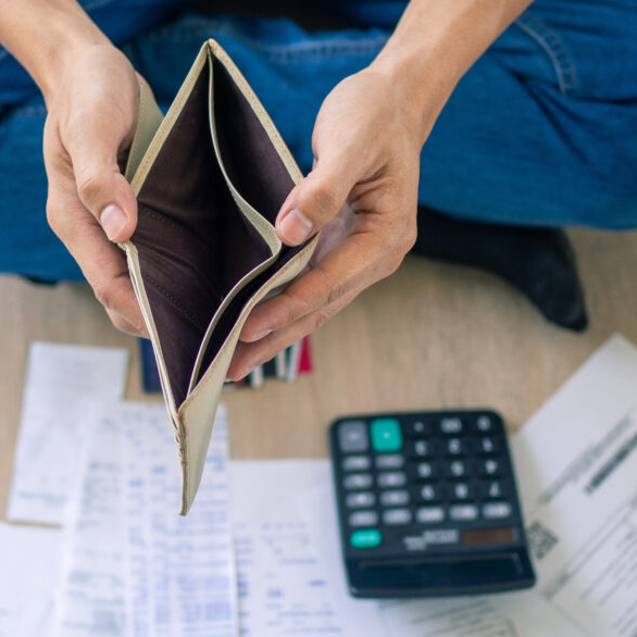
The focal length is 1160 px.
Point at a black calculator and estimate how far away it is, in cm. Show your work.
Location: (426, 504)
Endpoints: (344, 419), (510, 588)
Span in the image = √((510 − 344)² + (588 − 419)²) = 237 px
Actual span ≈ 14.8 cm
Depth = focal length × actual span / span in the image = 1160 × 14.8 / 237 = 72.4 cm
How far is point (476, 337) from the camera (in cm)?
79.7
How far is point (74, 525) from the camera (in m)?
0.735
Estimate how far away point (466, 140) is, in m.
0.691
